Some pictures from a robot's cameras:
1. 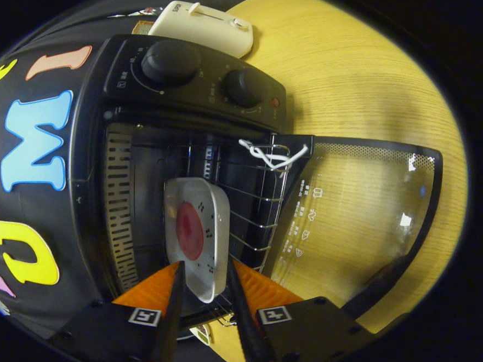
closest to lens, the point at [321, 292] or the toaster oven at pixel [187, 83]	toaster oven at pixel [187, 83]
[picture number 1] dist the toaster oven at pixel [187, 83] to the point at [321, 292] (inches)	9.4
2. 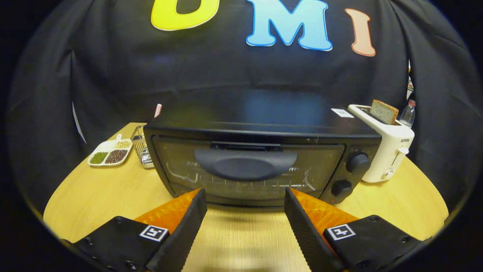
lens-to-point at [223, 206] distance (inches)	9.9
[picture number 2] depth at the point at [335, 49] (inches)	20.7
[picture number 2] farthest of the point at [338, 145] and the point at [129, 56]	point at [129, 56]
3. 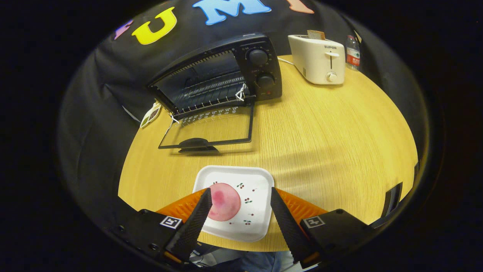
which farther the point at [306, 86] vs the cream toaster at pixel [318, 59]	point at [306, 86]
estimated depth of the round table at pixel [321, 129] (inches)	8.6
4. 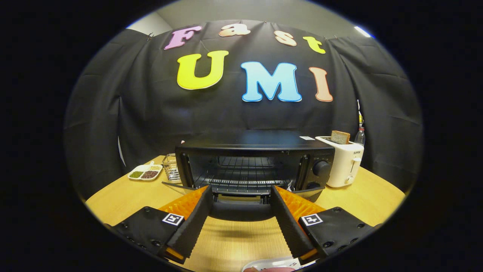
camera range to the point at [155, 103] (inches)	22.4
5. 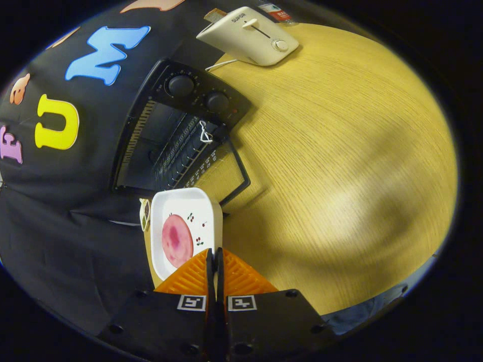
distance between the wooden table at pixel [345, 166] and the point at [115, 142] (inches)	32.4
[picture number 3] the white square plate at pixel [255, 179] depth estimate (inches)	8.0
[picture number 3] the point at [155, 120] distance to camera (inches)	18.2
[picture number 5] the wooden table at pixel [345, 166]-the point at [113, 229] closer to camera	wooden table at pixel [345, 166]
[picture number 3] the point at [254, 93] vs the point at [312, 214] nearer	point at [312, 214]
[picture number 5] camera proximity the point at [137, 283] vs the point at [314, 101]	point at [314, 101]
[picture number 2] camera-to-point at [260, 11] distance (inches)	17.9
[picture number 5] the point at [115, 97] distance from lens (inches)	16.4
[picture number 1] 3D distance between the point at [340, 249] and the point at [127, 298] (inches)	6.8
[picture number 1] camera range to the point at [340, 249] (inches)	5.2
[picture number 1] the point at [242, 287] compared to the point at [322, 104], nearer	point at [242, 287]
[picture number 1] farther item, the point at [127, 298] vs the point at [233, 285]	point at [233, 285]
